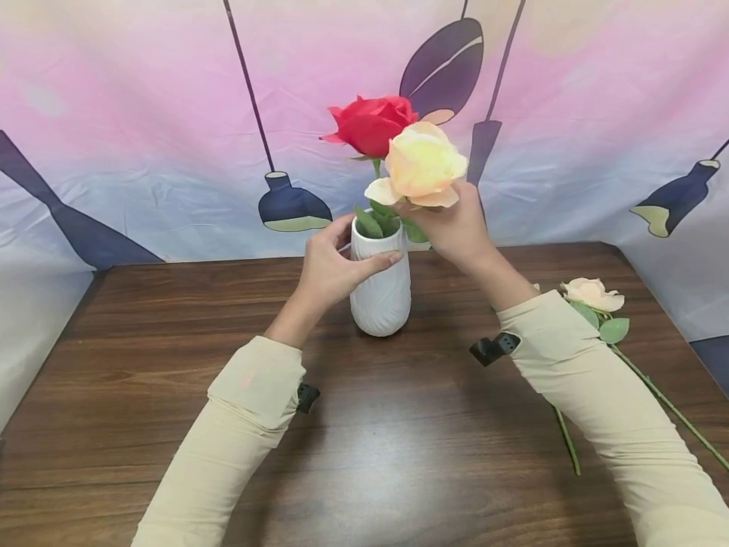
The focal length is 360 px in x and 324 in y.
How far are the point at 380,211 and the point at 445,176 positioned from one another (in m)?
0.10

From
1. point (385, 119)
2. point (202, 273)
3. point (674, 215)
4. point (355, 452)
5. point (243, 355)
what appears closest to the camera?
point (385, 119)

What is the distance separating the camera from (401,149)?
11.14 inches

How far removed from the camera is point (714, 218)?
0.45 m

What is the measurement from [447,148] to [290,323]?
23.6cm

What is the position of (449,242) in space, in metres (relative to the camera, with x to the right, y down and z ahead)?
(0.081, -0.032, 0.335)

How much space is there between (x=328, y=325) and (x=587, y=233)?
524 mm

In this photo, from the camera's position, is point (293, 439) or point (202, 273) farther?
point (202, 273)

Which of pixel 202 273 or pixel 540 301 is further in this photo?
pixel 202 273

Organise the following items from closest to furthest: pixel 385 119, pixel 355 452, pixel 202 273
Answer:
pixel 385 119, pixel 355 452, pixel 202 273

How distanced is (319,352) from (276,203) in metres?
0.26

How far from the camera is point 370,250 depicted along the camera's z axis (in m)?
0.39

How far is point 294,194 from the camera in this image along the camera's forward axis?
1.787ft

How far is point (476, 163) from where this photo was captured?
533mm

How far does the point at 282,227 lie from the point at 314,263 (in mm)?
249

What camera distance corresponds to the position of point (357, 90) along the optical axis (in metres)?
0.40

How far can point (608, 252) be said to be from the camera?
67.0cm

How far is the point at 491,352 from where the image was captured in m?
0.37

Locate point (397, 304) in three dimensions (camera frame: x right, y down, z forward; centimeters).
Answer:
(4.6, 4.7, 48.6)

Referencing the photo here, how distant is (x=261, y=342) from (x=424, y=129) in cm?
26.0

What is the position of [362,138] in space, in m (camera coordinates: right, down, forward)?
(-0.002, -0.137, 0.327)

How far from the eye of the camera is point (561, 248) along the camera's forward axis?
72.0cm

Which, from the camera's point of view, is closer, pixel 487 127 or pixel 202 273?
pixel 487 127
